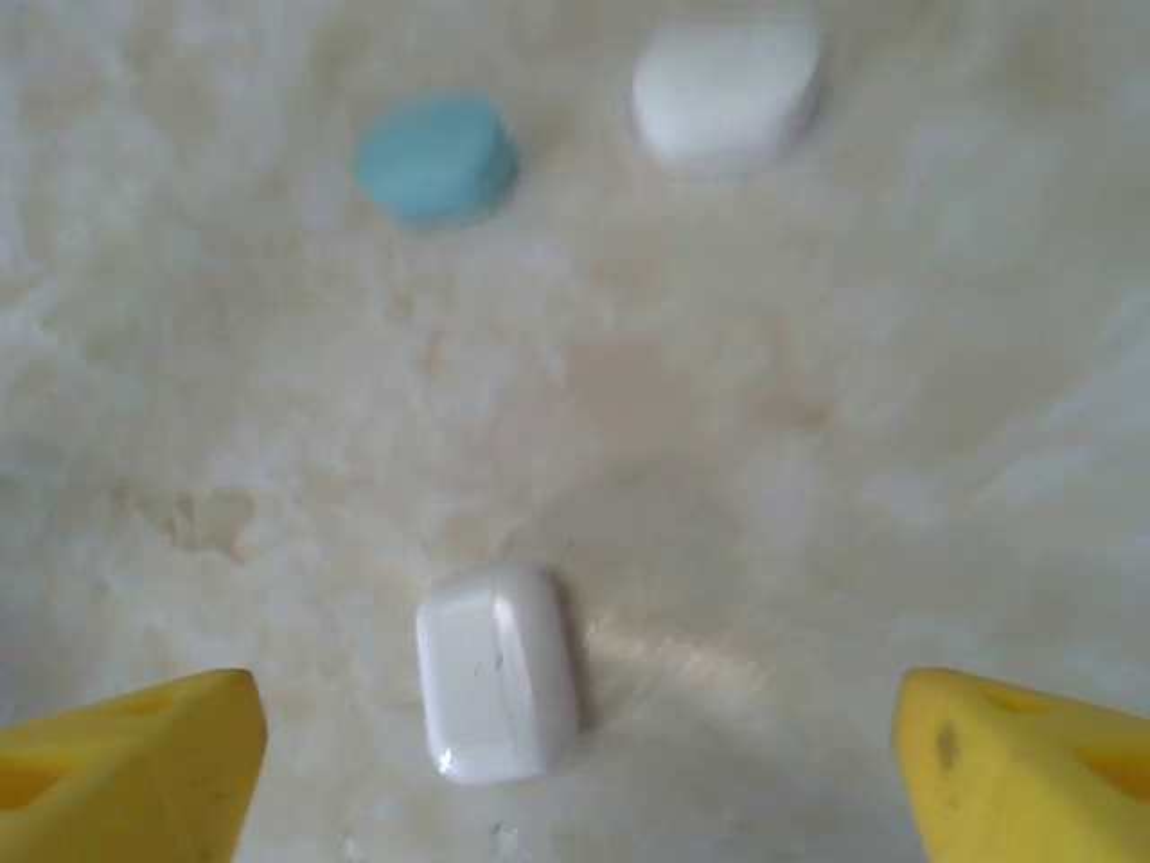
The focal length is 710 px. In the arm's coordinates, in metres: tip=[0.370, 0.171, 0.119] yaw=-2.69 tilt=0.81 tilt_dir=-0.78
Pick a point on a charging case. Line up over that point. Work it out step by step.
Charging case: at (498, 669)
Going straight down, the gripper lands at: (717, 680)
Gap right in the image ≈ -0.057 m
Gap up in the image ≈ 0.003 m
Image right, in the arm's axes = (cos(yaw), sin(yaw)) = (cos(-2.69), sin(-2.69)) = (-0.900, -0.436)
Image up, in the arm's axes = (-sin(yaw), cos(yaw)) = (0.436, -0.900)
Move = gap right × image right + gap up × image up = -0.057 × (-0.900, -0.436) + 0.003 × (0.436, -0.900) = (0.053, 0.022) m
Goal = tip + move = (0.370, 0.171) + (0.053, 0.022) = (0.423, 0.193) m
Length of the move = √(0.053² + 0.022²) = 0.057 m
Lined up to begin with (within 0.02 m)? 0.057 ≥ 0.02, so no
